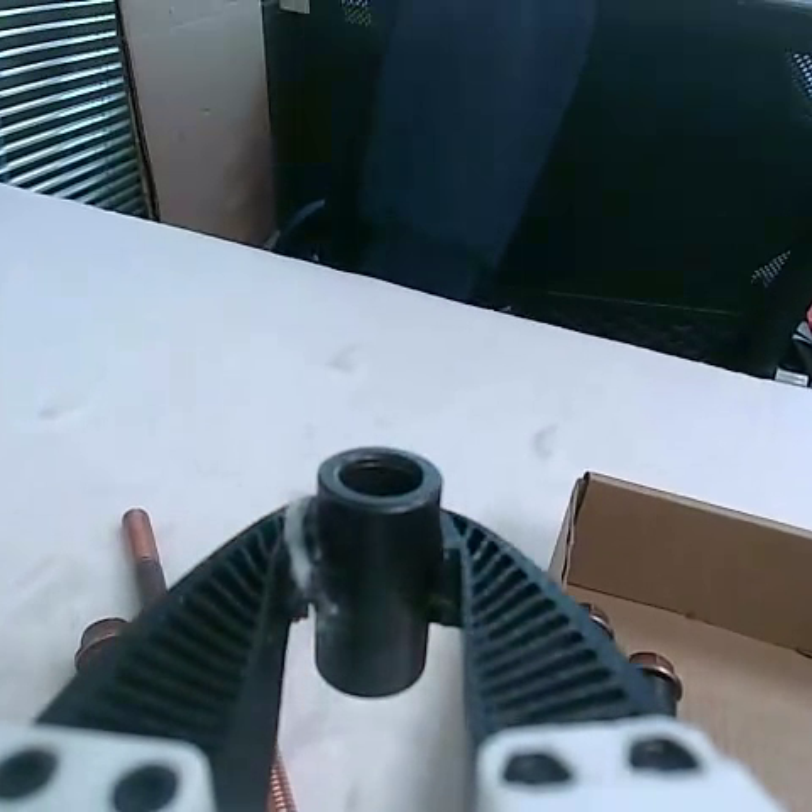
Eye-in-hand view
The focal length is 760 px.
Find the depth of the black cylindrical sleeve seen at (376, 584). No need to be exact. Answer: 11 cm
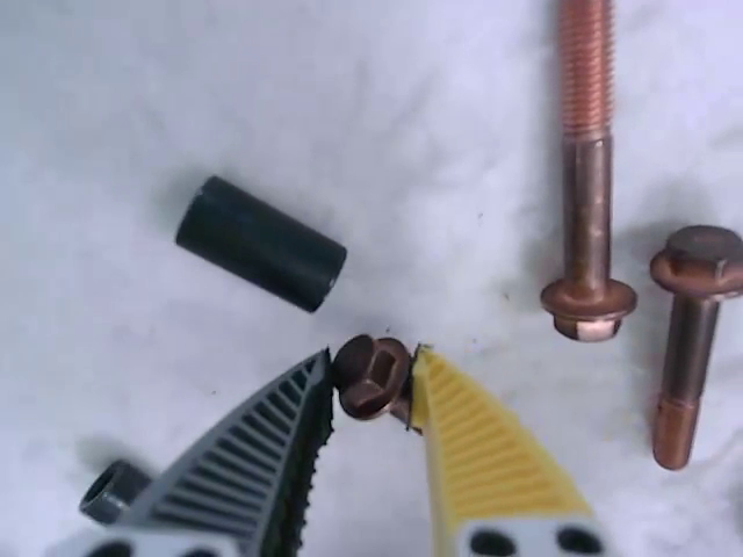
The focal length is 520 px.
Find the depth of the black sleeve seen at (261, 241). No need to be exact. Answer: 12 cm
